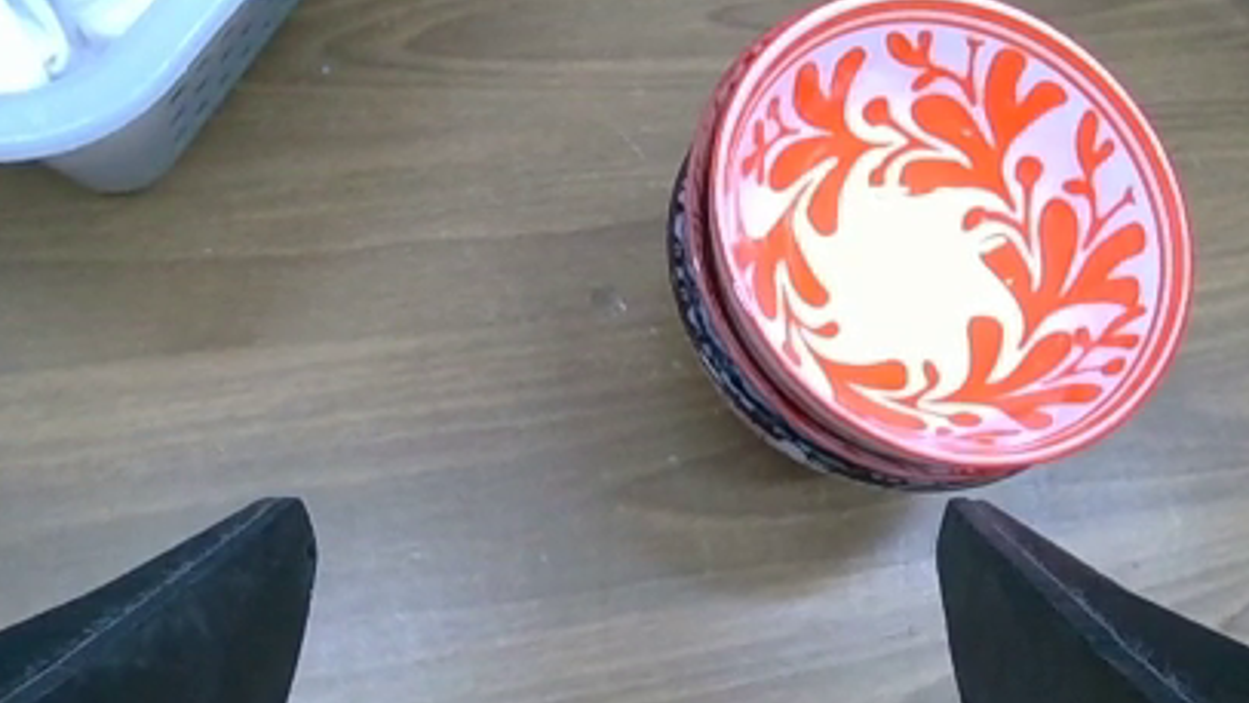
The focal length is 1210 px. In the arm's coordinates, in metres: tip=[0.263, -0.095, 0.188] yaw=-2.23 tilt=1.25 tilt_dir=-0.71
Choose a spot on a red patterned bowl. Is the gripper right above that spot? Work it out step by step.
Red patterned bowl: at (949, 234)
Spot straight below the gripper: (543, 692)
Error right in the picture ≈ 0.098 m
Error up in the picture ≈ 0.112 m
Picture right, in the arm's axes = (cos(yaw), sin(yaw)) = (cos(-2.23), sin(-2.23)) = (-0.612, -0.790)
Picture up, in the arm's axes = (-sin(yaw), cos(yaw)) = (0.790, -0.612)
Move = error right * picture right + error up * picture up = 0.098 * (-0.612, -0.790) + 0.112 * (0.790, -0.612) = (0.029, -0.146) m
New position = tip + move = (0.263, -0.095) + (0.029, -0.146) = (0.292, -0.241) m
Length of the move = sqrt(0.029^2 + (-0.146)^2) = 0.149 m
Lined up (within 0.02 m)? 0.149 >= 0.02, so no
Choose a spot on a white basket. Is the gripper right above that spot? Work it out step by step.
White basket: at (124, 112)
Spot straight below the gripper: (543, 692)
Error right in the picture ≈ -0.091 m
Error up in the picture ≈ 0.094 m
Picture right, in the arm's axes = (cos(yaw), sin(yaw)) = (cos(-2.23), sin(-2.23)) = (-0.612, -0.790)
Picture up, in the arm's axes = (-sin(yaw), cos(yaw)) = (0.790, -0.612)
Move = error right * picture right + error up * picture up = -0.091 * (-0.612, -0.790) + 0.094 * (0.790, -0.612) = (0.130, 0.014) m
New position = tip + move = (0.263, -0.095) + (0.130, 0.014) = (0.393, -0.081) m
Length of the move = sqrt(0.130^2 + 0.014^2) = 0.131 m
Lined up (within 0.02 m)? 0.131 >= 0.02, so no
